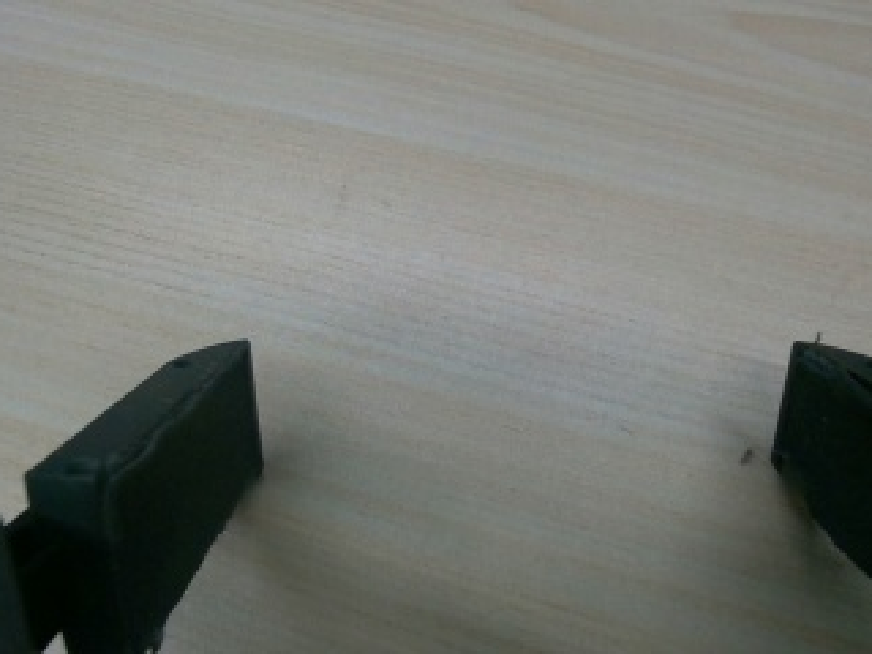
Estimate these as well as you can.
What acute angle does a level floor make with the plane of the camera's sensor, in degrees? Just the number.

27

